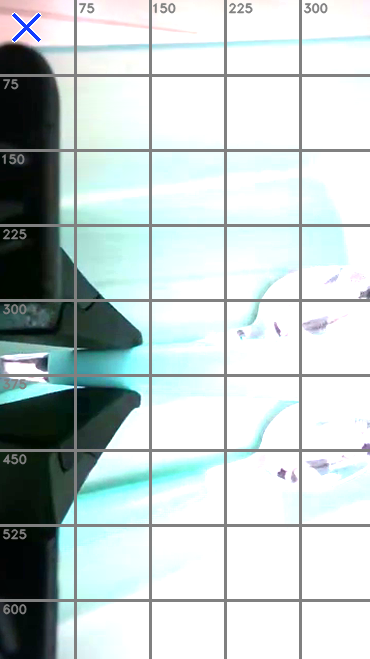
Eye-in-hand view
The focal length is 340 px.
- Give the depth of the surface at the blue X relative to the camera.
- 14.9 cm
